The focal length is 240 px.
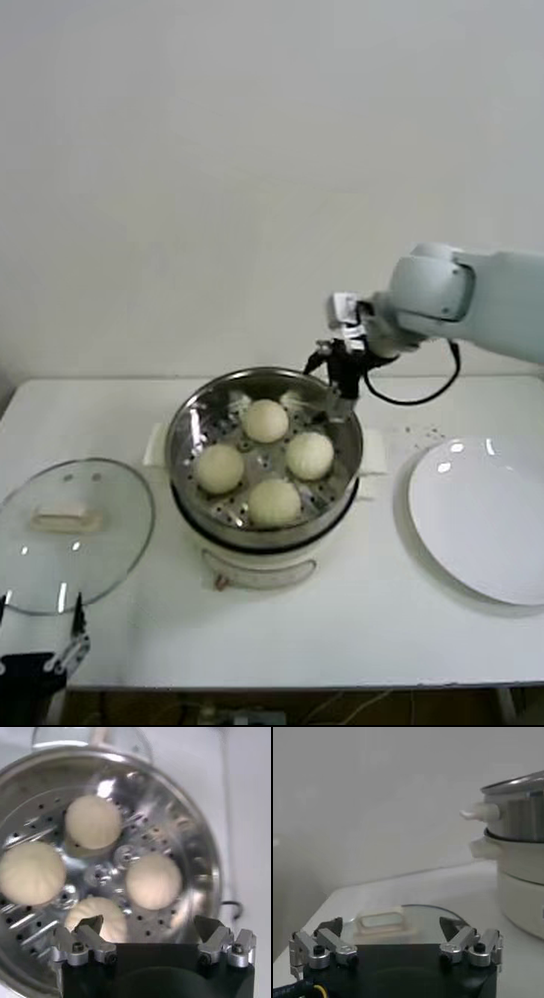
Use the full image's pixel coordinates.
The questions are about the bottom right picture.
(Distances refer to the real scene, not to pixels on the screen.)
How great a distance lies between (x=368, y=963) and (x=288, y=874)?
73.8 cm

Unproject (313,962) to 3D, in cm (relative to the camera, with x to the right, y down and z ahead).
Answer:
(-6.0, 6.3, 14.6)

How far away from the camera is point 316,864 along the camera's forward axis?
0.771 meters

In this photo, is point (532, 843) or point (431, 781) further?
point (431, 781)

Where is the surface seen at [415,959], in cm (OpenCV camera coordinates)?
(0.4, 6.3, 15.8)

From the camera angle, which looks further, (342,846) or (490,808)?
(342,846)

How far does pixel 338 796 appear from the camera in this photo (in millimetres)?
714

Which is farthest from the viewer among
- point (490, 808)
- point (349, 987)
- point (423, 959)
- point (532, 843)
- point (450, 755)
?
point (450, 755)

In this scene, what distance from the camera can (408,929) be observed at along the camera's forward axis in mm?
404

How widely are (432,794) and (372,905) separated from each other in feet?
1.171

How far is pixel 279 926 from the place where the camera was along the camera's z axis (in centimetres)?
83.7

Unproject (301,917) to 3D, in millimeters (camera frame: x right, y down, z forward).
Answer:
(-384, 196, 824)

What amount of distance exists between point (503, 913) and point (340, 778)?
1.846 ft

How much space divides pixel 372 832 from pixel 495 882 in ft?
1.220

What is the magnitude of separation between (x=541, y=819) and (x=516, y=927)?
0.188 meters

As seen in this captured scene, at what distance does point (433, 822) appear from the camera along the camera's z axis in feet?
2.381

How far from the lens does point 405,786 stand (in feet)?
2.303

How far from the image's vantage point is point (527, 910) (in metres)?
0.357

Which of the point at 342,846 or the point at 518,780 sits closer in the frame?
the point at 518,780

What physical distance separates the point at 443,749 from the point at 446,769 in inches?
2.05

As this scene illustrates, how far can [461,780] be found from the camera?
69.3cm

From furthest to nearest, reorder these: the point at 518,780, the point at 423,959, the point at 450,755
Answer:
the point at 450,755 > the point at 518,780 > the point at 423,959

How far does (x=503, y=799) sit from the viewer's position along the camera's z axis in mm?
336
